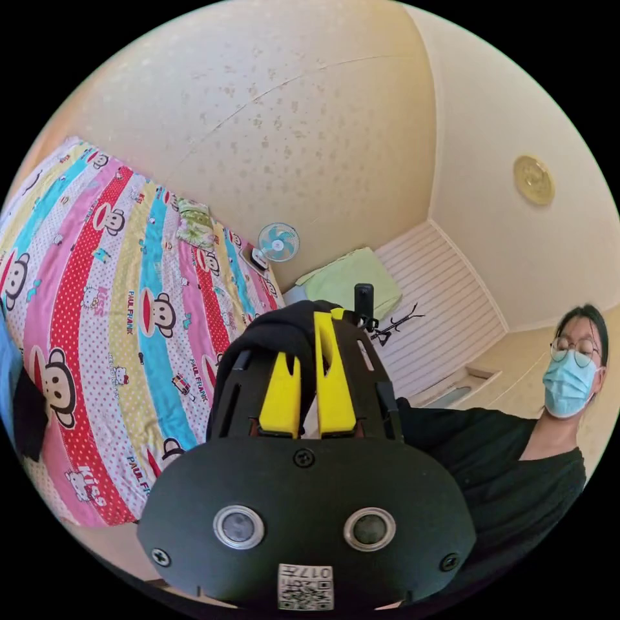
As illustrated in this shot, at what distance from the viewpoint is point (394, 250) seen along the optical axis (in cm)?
261.9

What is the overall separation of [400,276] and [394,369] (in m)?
1.38

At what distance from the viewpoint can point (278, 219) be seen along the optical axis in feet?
5.51

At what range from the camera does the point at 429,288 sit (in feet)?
7.73

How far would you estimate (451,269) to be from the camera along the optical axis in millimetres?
2289

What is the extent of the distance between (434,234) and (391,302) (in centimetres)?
155.2

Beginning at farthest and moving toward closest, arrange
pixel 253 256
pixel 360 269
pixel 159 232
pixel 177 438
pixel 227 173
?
pixel 360 269 → pixel 253 256 → pixel 227 173 → pixel 159 232 → pixel 177 438

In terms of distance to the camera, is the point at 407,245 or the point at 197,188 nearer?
the point at 197,188

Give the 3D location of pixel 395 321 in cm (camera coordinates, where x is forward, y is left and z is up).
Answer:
(242.8, -119.8, -5.9)

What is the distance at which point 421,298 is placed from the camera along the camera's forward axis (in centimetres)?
237.2

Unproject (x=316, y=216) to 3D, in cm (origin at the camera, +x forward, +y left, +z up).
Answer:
(181.8, -5.7, 110.4)

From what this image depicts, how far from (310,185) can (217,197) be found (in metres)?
0.85

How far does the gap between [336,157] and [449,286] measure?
7.675 ft

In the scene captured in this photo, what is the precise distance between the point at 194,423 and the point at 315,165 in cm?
192.0

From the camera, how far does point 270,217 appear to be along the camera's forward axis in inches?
63.62

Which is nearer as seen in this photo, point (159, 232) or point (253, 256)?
point (159, 232)

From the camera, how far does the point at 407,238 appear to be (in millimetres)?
2584

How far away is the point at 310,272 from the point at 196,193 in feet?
6.13

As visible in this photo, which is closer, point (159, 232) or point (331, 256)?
point (159, 232)

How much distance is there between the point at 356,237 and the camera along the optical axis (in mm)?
2366

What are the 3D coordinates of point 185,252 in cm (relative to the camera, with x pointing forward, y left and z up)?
(91.0, 77.0, 39.3)

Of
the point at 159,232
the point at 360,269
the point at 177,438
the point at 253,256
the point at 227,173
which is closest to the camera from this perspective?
the point at 177,438

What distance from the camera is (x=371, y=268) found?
2467 millimetres
